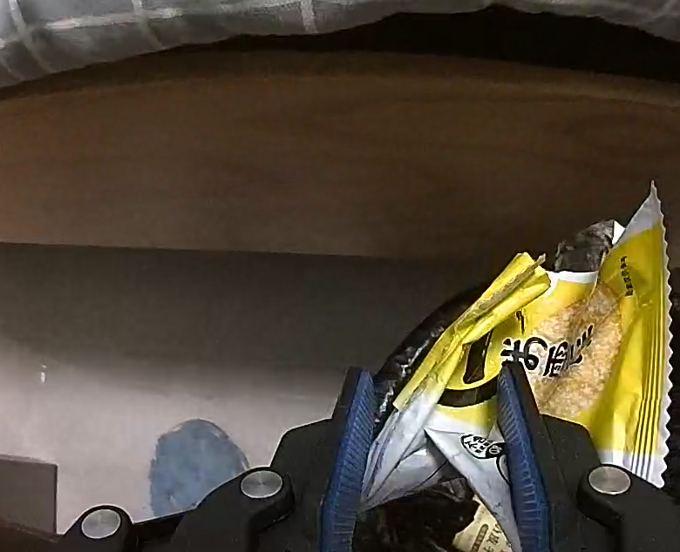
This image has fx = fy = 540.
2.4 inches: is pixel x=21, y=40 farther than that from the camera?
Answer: yes
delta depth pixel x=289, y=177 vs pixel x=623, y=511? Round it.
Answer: roughly 7 inches
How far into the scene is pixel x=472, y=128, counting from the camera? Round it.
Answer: roughly 8 inches
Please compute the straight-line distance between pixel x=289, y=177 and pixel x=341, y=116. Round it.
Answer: roughly 2 inches
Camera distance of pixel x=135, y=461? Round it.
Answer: roughly 22 inches
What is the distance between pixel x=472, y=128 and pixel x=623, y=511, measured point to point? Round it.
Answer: roughly 7 inches
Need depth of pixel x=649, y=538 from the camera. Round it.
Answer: roughly 2 inches
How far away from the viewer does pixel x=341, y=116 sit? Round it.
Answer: roughly 8 inches
